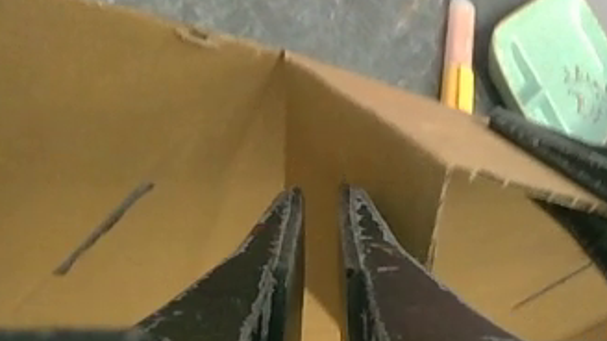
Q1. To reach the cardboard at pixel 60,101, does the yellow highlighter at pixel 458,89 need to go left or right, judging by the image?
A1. left

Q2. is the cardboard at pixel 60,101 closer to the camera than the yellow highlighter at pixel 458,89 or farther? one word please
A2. closer

